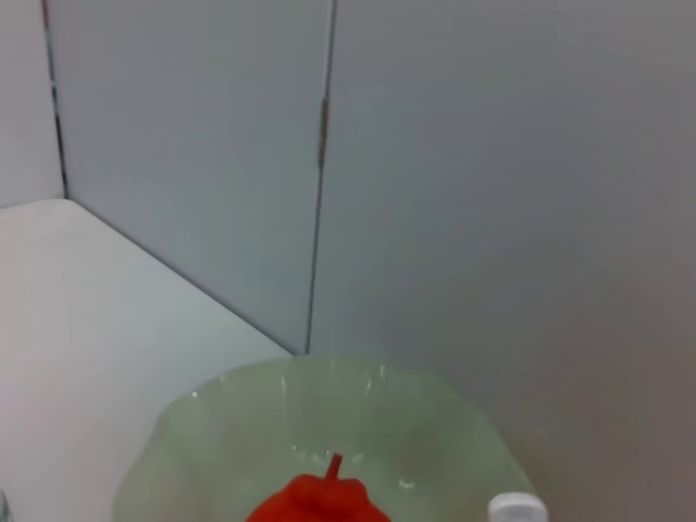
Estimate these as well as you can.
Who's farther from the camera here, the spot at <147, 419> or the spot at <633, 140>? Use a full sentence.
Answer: In terms of distance to the camera, between the spot at <147, 419> and the spot at <633, 140> the larger belongs to the spot at <147, 419>.
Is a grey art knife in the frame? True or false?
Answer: false
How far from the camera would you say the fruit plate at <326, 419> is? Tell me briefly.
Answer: The depth of the fruit plate at <326, 419> is 17.1 in.
